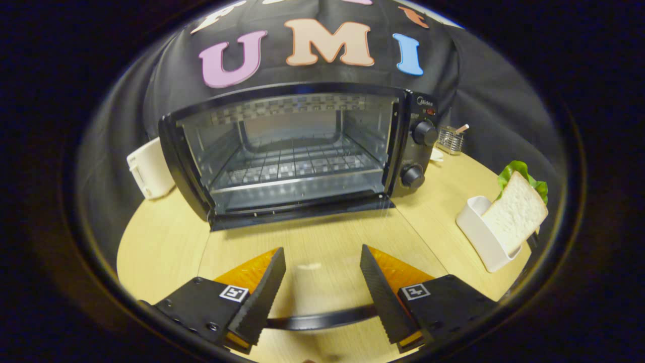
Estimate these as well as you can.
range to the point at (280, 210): 7.9 inches
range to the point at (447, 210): 8.9 inches
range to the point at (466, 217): 7.0 inches
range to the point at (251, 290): 2.8 inches
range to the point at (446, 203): 9.5 inches
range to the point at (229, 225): 7.0 inches
